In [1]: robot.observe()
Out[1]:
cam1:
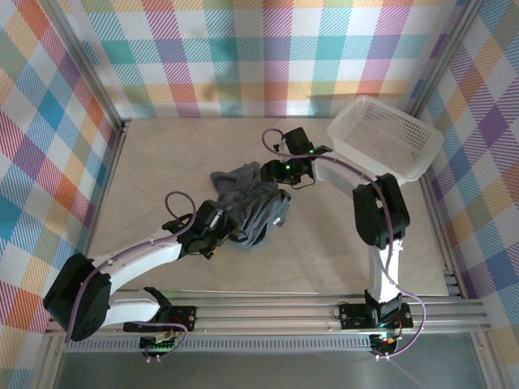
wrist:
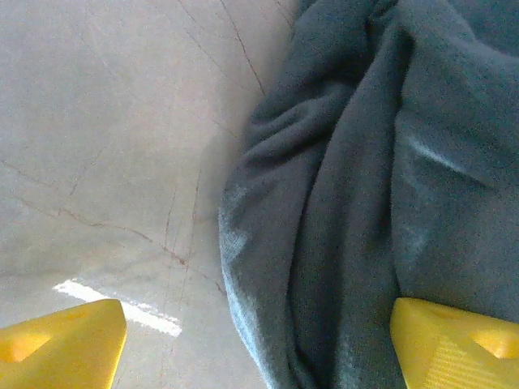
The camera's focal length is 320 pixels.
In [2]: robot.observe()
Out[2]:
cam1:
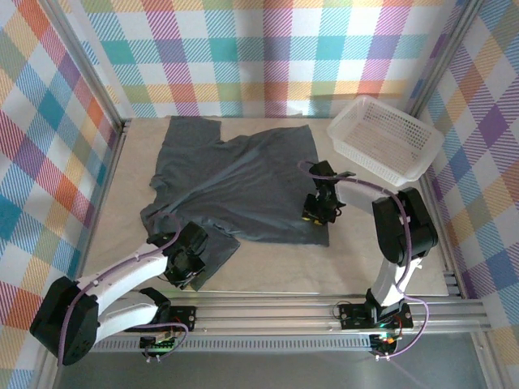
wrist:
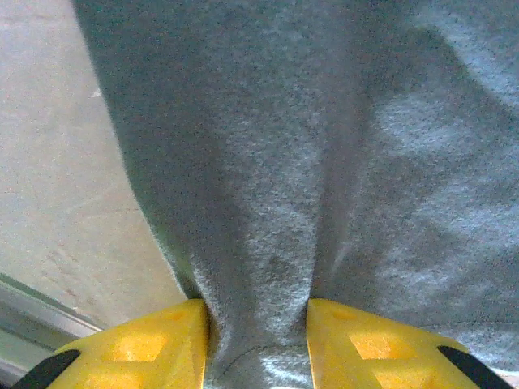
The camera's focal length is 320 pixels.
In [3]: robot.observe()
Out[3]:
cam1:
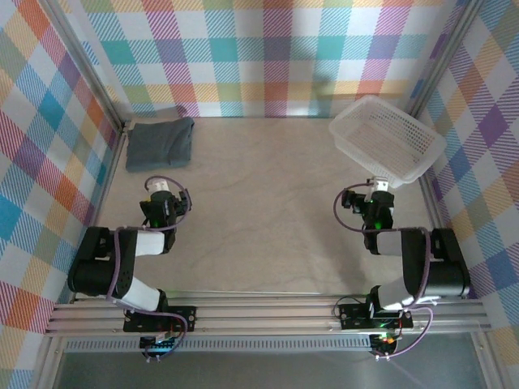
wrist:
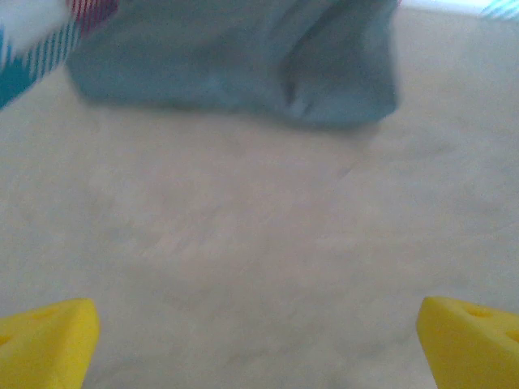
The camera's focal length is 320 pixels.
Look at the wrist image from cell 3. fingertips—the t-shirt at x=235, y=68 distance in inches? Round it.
7 inches
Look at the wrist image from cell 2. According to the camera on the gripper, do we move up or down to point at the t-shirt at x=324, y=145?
up
